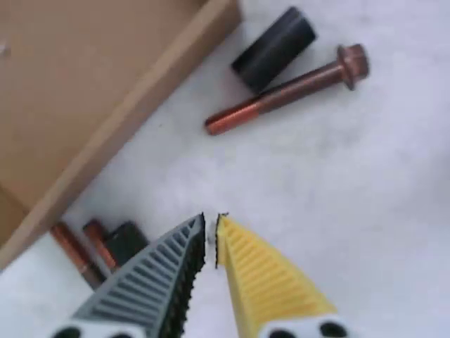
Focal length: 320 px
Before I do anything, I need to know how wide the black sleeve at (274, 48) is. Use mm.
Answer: 19 millimeters.
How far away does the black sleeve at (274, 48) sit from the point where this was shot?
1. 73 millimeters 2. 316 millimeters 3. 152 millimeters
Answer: 3.
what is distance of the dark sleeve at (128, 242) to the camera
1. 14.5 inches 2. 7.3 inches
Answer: 2.
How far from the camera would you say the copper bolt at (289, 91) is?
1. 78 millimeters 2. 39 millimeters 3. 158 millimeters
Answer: 3.
